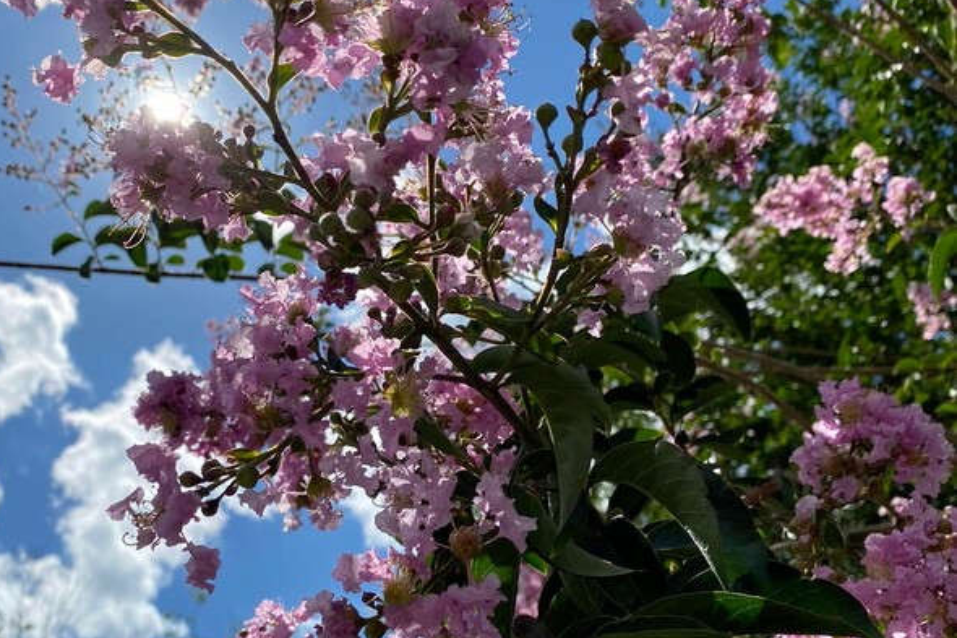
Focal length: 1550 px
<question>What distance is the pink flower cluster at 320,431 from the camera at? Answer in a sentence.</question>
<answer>That's 526 mm.</answer>
